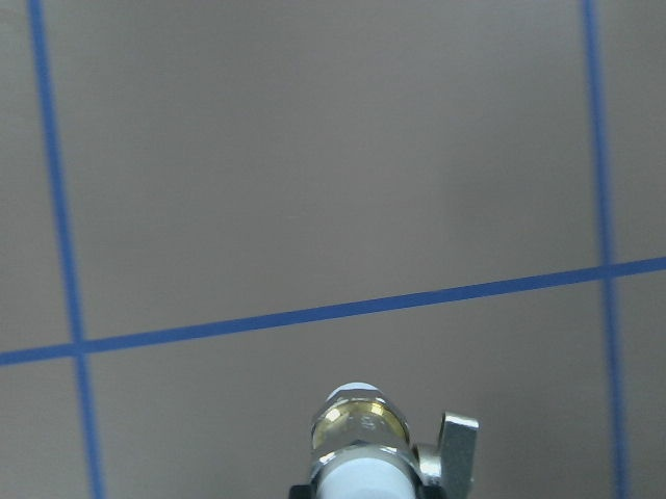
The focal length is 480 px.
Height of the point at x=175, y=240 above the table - 0.0 inches
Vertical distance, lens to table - 14.5 inches
